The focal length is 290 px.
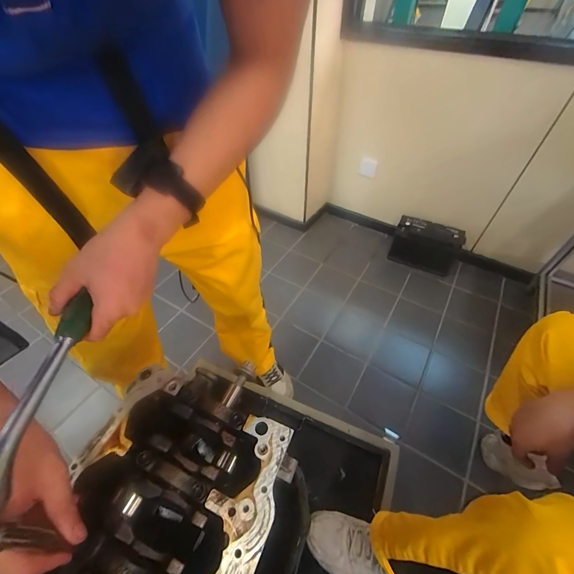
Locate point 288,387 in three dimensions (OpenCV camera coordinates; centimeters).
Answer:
(0.5, 37.3, 107.1)

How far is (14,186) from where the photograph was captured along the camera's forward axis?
349 millimetres

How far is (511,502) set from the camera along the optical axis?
0.359 meters

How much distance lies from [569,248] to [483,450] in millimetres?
857

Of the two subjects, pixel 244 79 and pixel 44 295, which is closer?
pixel 244 79

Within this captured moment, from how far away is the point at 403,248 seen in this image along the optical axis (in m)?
1.428

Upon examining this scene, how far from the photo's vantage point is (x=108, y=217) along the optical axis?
0.417 m

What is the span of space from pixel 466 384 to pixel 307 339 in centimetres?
62.4

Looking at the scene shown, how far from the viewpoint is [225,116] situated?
30.9 centimetres

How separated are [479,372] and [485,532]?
0.896 metres

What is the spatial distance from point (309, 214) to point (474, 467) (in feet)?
4.431

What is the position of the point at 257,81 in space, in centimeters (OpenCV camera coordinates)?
(-3.1, -21.3, 29.9)

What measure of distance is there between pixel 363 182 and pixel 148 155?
4.886 ft

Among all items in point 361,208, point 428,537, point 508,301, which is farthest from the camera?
point 361,208

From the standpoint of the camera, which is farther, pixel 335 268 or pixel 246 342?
pixel 335 268

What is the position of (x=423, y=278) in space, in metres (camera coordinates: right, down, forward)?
(0.678, -0.043, 1.440)

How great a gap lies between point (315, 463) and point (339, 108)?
1.574 metres

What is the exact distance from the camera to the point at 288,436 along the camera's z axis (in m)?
0.350

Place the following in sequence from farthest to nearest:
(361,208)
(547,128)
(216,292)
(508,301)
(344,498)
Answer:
1. (361,208)
2. (508,301)
3. (547,128)
4. (344,498)
5. (216,292)

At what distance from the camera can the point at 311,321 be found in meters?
1.412

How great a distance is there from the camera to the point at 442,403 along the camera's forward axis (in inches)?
41.39

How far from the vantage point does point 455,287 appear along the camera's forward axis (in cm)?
139.0

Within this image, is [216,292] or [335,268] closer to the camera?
[216,292]
